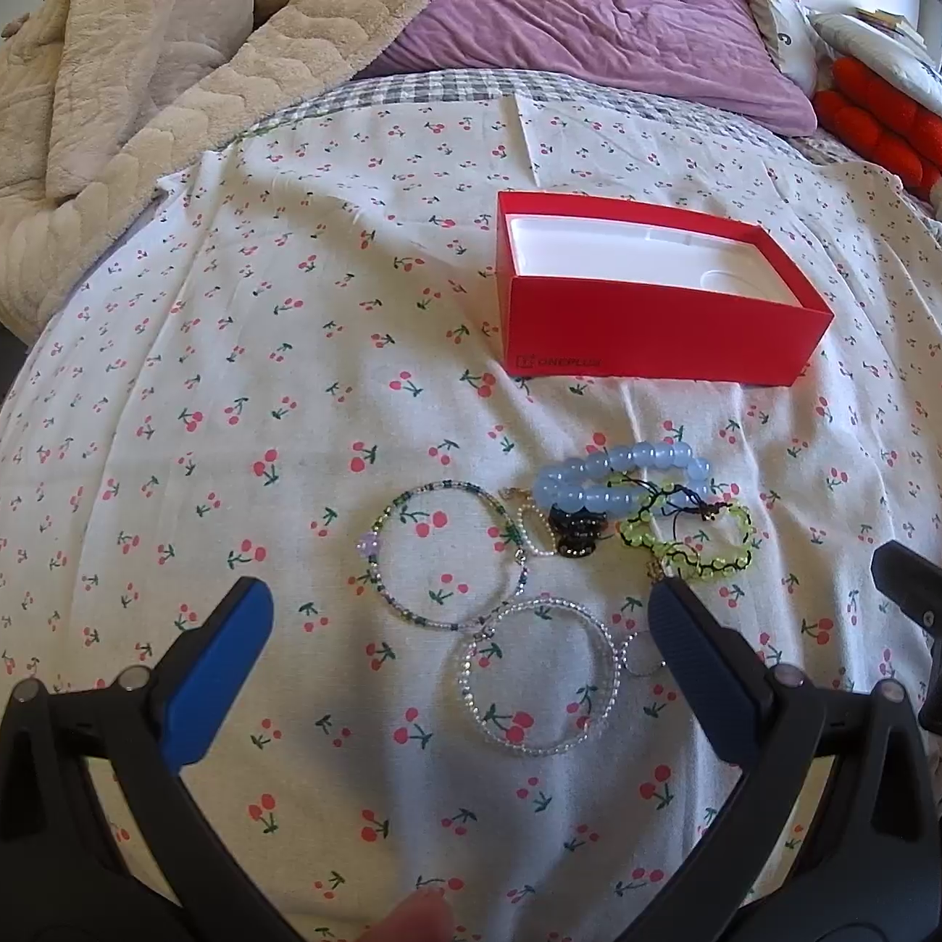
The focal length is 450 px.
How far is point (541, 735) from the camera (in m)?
0.136
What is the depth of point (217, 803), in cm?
11.8
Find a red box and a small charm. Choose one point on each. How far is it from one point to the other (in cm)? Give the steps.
Red box: at (570, 319), depth ≈ 18.4 cm
Small charm: at (578, 531), depth ≈ 17.6 cm
Offset across the image ≈ 9.0 cm
Depth offset = 18.4 - 17.6 = 0.8 cm
Distance = √(offset across the image² + depth offset²) = √(9.0² + 0.8²) = 9.0 cm
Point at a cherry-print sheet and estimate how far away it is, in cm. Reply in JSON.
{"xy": [280, 358], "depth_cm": 22.5}
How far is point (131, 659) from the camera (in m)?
0.149
